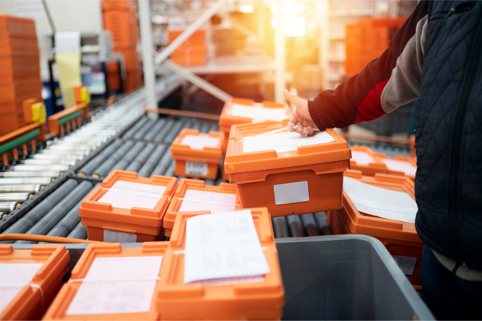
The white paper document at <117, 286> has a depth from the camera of 32.9 inches.
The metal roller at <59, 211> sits 52.4 inches from the camera.
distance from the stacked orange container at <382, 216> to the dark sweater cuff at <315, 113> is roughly 12.7 inches
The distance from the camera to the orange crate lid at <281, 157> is 39.6 inches.
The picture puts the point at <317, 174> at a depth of 40.5 inches.
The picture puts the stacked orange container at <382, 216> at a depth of 43.3 inches.
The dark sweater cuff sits 42.9 inches from the camera.
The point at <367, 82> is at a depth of 39.7 inches.
